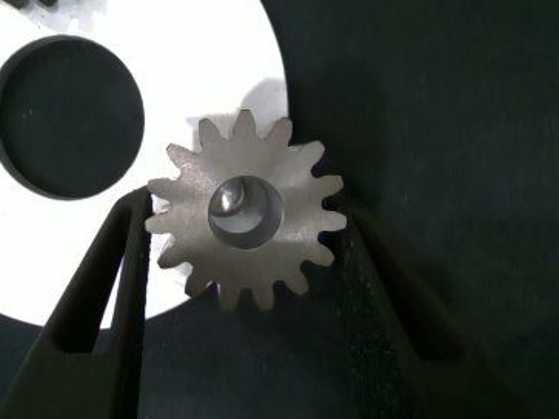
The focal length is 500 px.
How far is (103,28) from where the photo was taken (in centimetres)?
14.5

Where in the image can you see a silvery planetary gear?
[244, 210]

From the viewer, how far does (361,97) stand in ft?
0.53

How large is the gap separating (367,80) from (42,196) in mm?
108

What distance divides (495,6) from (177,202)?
0.381 feet

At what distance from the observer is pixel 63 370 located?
0.07m

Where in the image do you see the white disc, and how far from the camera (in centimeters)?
(211,51), 14.9 centimeters

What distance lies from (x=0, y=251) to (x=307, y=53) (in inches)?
4.61

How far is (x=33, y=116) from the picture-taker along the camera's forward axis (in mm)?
152

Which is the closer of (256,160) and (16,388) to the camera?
(16,388)

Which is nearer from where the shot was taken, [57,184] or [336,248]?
[336,248]

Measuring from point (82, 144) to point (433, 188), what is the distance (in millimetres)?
113

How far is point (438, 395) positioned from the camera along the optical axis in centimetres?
7.6

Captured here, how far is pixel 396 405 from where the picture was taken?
0.270 feet

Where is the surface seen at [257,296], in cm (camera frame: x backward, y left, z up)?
(-10.9, 0.5, -1.9)

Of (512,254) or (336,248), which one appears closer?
(336,248)

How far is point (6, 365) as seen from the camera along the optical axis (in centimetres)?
16.3

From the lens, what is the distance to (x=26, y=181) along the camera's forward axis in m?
0.15

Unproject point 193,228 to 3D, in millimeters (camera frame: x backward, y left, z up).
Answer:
(-107, 19, -4)
